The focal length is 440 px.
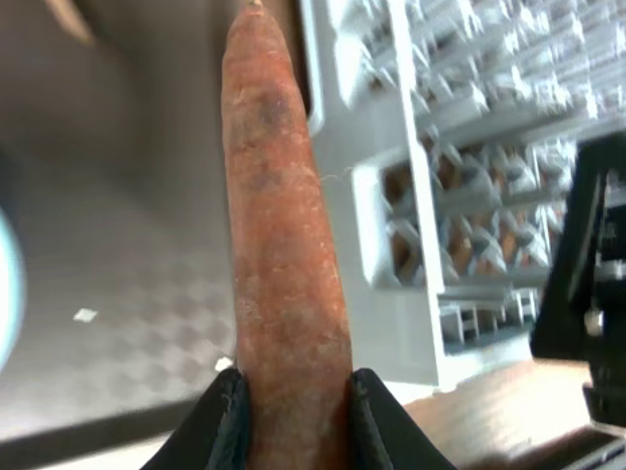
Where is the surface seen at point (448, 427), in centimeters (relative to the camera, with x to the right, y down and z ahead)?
(9.9, 14.1, 32.3)

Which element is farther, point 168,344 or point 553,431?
point 553,431

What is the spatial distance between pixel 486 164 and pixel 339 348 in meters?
0.284

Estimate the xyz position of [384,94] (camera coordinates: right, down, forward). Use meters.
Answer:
(0.034, -0.067, 0.211)

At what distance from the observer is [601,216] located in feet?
0.489

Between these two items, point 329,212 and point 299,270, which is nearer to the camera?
point 299,270

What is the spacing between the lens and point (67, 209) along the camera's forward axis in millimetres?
211

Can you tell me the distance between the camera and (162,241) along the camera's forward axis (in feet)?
0.762

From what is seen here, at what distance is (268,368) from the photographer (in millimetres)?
88

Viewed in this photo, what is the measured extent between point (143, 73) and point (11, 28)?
2.50 inches

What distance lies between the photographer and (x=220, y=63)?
256 millimetres

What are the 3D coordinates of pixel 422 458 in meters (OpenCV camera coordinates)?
(0.015, 0.030, 0.059)

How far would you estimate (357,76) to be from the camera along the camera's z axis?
0.232 metres

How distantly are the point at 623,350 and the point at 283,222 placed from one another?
0.113m

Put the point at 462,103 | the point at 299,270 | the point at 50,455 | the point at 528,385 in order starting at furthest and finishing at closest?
the point at 528,385, the point at 462,103, the point at 50,455, the point at 299,270

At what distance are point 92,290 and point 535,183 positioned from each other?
33.4cm

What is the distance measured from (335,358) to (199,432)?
0.110 ft

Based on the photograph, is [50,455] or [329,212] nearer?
[50,455]

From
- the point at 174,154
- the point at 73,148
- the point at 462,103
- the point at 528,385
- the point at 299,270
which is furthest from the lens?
the point at 528,385

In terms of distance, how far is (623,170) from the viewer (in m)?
0.143

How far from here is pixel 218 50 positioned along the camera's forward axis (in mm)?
258

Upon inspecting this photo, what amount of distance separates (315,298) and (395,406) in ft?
0.095

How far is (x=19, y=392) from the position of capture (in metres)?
0.194
